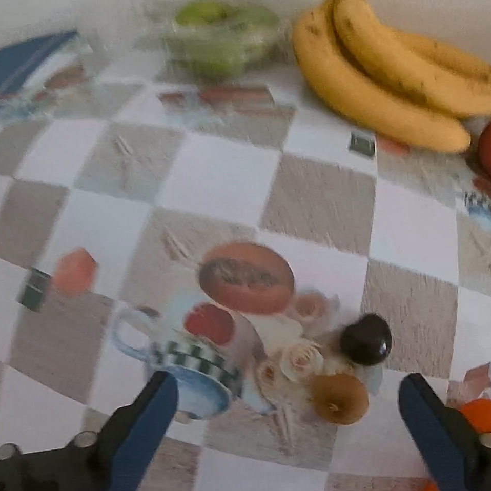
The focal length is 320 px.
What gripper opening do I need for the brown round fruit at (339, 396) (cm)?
2.7 centimetres, roughly.

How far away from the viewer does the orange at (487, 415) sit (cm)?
About 13.5 centimetres.

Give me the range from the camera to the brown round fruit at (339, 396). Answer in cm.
Somewhere near 13.7 centimetres.

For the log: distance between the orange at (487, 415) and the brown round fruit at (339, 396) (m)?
Estimated: 0.086 metres.

